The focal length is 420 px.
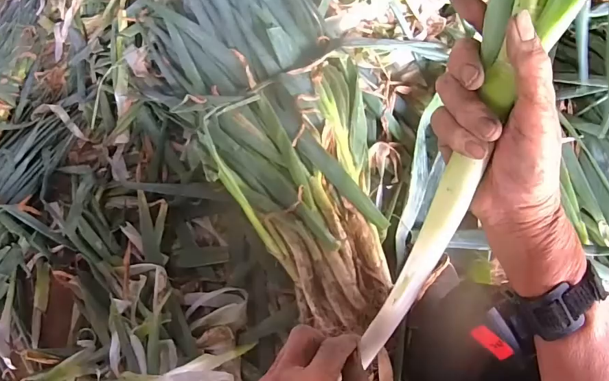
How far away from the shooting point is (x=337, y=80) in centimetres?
84.0

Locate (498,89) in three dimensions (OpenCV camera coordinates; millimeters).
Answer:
(115, -61, 226)

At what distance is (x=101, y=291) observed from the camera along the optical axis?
834 mm

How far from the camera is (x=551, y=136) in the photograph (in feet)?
0.681

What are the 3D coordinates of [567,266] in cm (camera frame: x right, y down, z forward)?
(16.6, 4.4, 22.5)

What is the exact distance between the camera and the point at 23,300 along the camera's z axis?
0.900 m

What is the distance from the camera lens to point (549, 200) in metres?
0.227

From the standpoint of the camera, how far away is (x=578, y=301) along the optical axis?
0.222 m

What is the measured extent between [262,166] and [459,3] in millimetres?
595

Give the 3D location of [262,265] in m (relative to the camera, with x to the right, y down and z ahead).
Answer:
(-0.085, 0.151, 0.837)

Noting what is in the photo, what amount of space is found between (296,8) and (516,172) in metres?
0.765

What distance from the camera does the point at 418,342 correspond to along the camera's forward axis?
628 millimetres

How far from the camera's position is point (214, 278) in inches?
33.30

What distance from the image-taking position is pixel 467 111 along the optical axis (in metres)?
0.232
